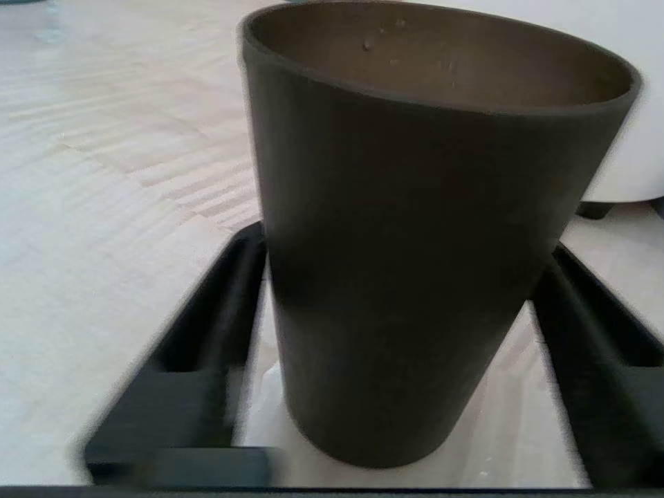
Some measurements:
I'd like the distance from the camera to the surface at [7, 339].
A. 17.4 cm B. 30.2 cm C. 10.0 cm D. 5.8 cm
A.
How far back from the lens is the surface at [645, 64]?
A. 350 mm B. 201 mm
B.
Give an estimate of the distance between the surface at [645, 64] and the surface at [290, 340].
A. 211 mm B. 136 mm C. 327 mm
A.
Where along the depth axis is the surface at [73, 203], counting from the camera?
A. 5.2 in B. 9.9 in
B.
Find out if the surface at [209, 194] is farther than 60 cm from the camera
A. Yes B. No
B.
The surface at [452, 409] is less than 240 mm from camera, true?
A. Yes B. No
A.
